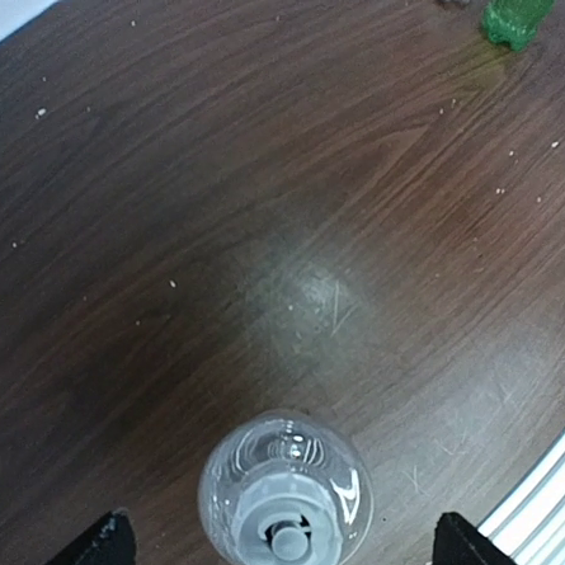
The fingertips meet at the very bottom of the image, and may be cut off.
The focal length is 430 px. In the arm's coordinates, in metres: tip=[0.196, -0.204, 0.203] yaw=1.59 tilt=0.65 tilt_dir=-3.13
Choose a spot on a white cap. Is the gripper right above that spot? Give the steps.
White cap: at (286, 532)
Going straight down, the gripper lands at: (281, 458)
Error right in the image ≈ 0.001 m
Error up in the image ≈ -0.014 m
Image right, in the arm's axes = (cos(yaw), sin(yaw)) = (cos(1.59), sin(1.59)) = (-0.019, 1.000)
Image up, in the arm's axes = (-sin(yaw), cos(yaw)) = (-1.000, -0.019)
Move = error right * image right + error up * image up = 0.001 * (-0.019, 1.000) + (-0.014) * (-1.000, -0.019) = (0.014, 0.001) m
Target = tip + move = (0.196, -0.204) + (0.014, 0.001) = (0.210, -0.203) m
Distance to move = sqrt(0.014^2 + 0.001^2) = 0.014 m
Lined up (within 0.02 m)? 0.014 < 0.02, so yes
